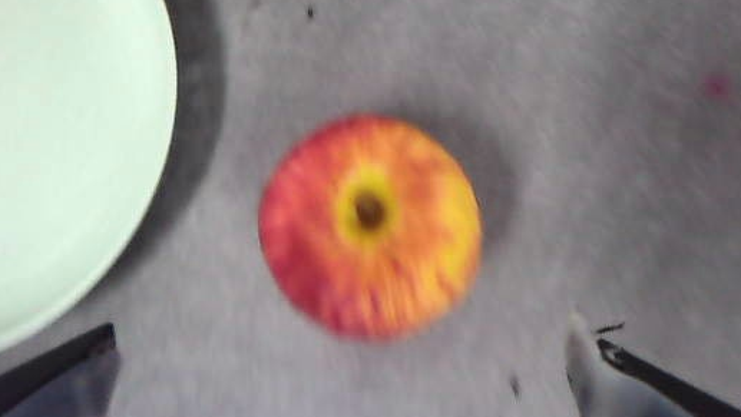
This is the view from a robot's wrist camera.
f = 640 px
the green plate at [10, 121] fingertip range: 21.5 centimetres
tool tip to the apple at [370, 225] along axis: 6.4 centimetres
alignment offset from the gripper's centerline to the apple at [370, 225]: Right: 0.7 centimetres and up: 0.1 centimetres
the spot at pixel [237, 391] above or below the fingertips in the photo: Below
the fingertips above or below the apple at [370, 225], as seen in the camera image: Below
